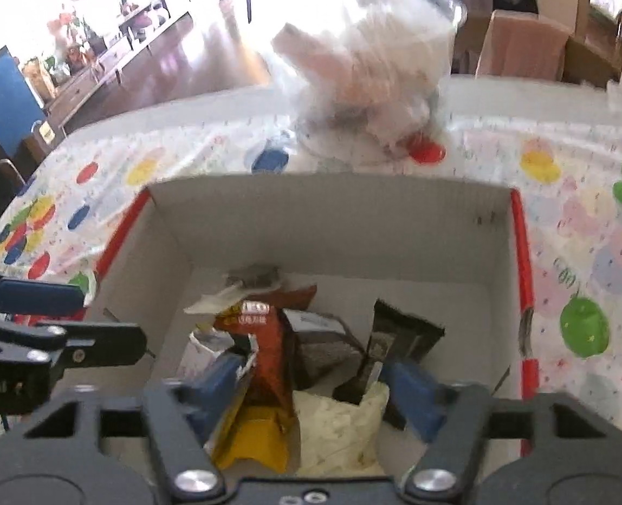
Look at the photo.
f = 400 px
1. Locate a yellow pack and estimate the distance from the camera (inches).
column 256, row 439, 9.4 inches
2. Compute the depth of the pale bag near column 342, row 428 in camera coordinates.
8.4 inches.
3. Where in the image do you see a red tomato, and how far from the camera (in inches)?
Not visible.
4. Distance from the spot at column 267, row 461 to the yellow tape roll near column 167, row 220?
Not found.
